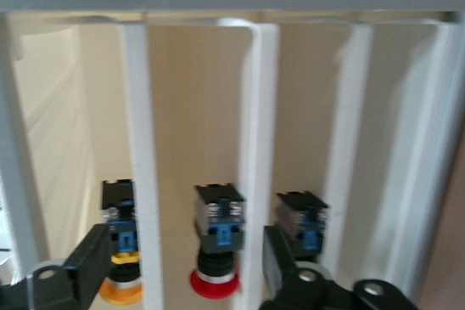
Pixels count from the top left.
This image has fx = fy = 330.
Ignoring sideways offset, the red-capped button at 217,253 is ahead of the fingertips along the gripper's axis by 0.072 m.
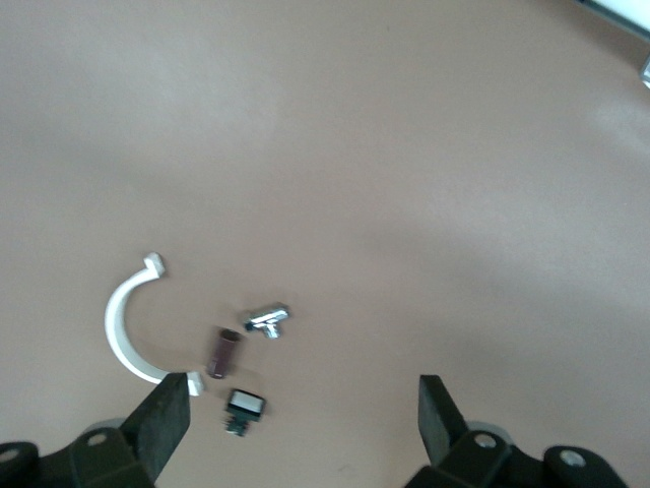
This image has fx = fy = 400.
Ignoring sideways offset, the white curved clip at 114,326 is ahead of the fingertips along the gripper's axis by 0.349 m.
